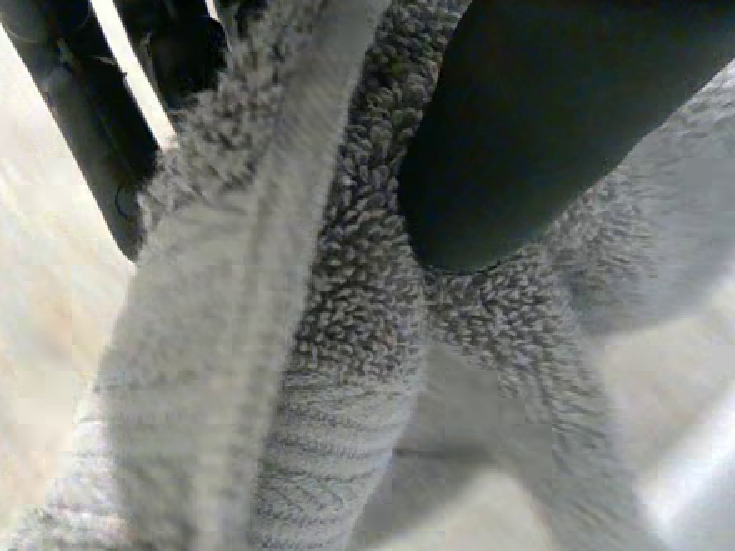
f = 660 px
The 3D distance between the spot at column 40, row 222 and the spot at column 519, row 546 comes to 46.8 cm.
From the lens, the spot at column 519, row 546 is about 54.5 cm away.
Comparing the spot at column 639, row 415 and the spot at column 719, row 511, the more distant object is the spot at column 639, row 415.
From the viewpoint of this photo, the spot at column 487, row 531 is 54.2 cm away.
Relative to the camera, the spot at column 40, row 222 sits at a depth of 51.2 cm.
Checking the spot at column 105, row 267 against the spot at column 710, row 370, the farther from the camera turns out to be the spot at column 710, row 370.
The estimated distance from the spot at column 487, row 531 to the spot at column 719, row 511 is 16.9 cm.
